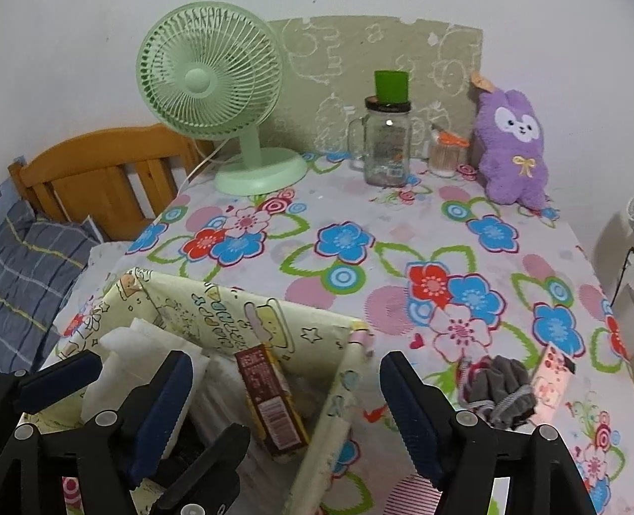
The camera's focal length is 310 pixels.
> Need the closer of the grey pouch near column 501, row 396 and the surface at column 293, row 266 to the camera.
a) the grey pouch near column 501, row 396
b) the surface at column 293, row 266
a) the grey pouch near column 501, row 396
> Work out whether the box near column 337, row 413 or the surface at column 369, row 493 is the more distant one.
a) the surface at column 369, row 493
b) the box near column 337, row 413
a) the surface at column 369, row 493
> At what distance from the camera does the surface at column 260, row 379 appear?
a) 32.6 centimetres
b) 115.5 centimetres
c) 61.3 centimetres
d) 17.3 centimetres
d) 17.3 centimetres
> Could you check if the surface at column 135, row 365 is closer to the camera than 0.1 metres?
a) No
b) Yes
a) No
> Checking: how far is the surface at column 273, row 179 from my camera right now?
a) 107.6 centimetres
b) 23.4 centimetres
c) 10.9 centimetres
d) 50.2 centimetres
d) 50.2 centimetres
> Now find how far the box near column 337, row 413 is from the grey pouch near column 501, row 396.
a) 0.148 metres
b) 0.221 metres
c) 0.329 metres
a) 0.148 metres
